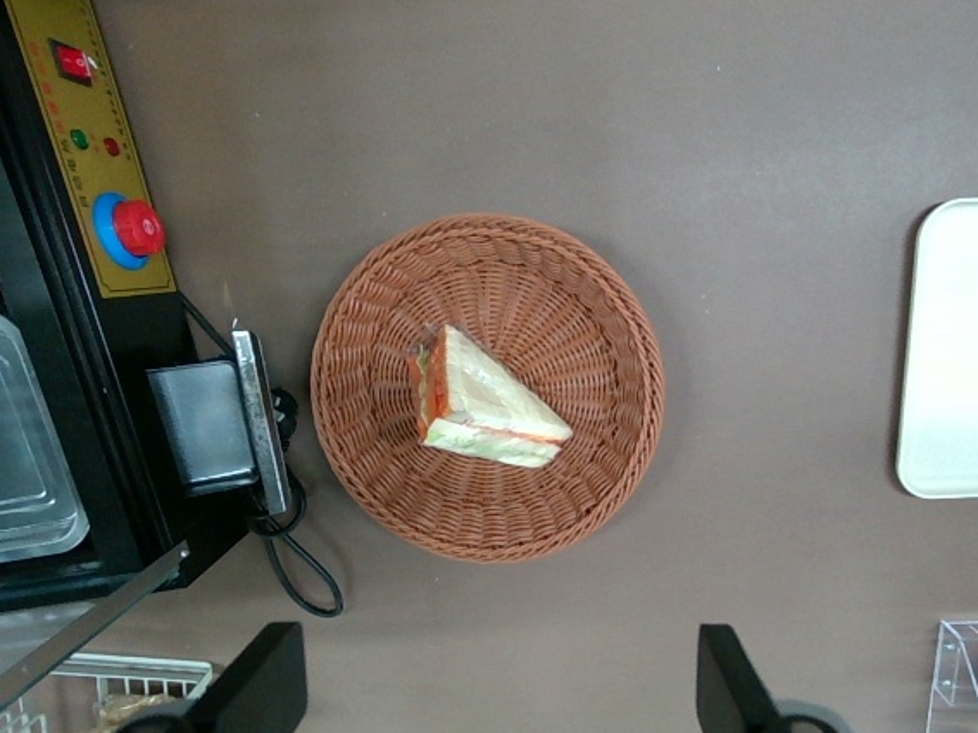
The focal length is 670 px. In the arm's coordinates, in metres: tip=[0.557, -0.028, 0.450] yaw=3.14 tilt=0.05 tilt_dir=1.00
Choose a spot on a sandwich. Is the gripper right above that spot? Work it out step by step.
Sandwich: pixel (492, 406)
Going straight down, the gripper lands at: (553, 374)
Gap right in the image: about -0.045 m
Gap up in the image: about -0.011 m
Image right, in the arm's axes = (cos(yaw), sin(yaw)) = (cos(3.14), sin(3.14)) = (-1.000, 0.002)
Image up, in the arm's axes = (-sin(yaw), cos(yaw)) = (-0.002, -1.000)
Move = gap right * image right + gap up * image up = -0.045 * (-1.000, 0.002) + (-0.011) * (-0.002, -1.000) = (0.045, 0.011) m
Target = tip + move = (0.557, -0.028) + (0.045, 0.011) = (0.602, -0.017) m
Distance to move = sqrt(0.045^2 + 0.011^2) = 0.046 m
Lined up (within 0.02 m)? 0.046 >= 0.02, so no
